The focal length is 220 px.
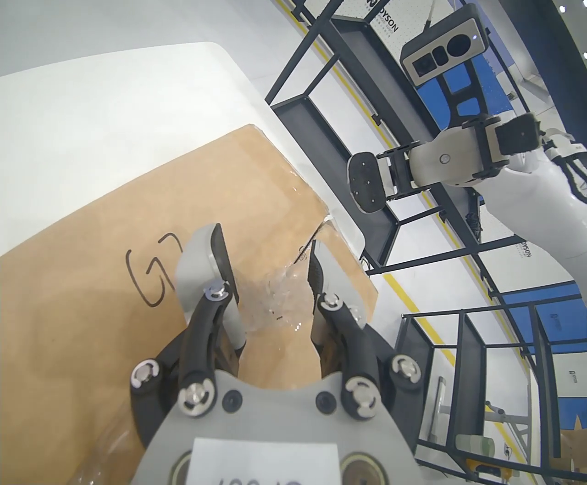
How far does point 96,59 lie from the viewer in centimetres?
29.8

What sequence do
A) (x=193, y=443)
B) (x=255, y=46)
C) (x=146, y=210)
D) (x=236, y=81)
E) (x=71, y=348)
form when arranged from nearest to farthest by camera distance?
(x=193, y=443) → (x=71, y=348) → (x=146, y=210) → (x=236, y=81) → (x=255, y=46)

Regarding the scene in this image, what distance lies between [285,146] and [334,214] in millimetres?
196

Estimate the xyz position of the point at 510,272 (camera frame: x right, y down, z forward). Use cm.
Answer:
(298.6, 32.9, 265.8)

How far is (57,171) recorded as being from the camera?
0.238m

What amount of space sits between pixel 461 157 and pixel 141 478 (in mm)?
263

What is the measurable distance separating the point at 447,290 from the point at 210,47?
2.719 metres

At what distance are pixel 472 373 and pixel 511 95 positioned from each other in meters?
2.389

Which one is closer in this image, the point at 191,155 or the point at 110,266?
the point at 110,266

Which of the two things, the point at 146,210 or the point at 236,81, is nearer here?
the point at 146,210

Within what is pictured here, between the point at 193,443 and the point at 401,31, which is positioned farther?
the point at 401,31

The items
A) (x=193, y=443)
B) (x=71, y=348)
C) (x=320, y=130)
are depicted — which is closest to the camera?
(x=193, y=443)

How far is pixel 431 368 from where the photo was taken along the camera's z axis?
1507 mm

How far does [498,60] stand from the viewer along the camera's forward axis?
1.664 m

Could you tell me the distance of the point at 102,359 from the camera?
0.327ft

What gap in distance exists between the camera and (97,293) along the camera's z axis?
0.107 m

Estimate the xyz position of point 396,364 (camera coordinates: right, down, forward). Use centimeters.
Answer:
(3.7, 3.8, 6.8)

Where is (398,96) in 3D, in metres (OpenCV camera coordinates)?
(0.379, -0.482, 0.680)

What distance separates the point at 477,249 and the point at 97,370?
2.882ft

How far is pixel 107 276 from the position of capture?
112 millimetres

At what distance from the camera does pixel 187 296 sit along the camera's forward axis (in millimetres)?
97

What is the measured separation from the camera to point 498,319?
2850mm

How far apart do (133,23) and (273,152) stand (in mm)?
1628
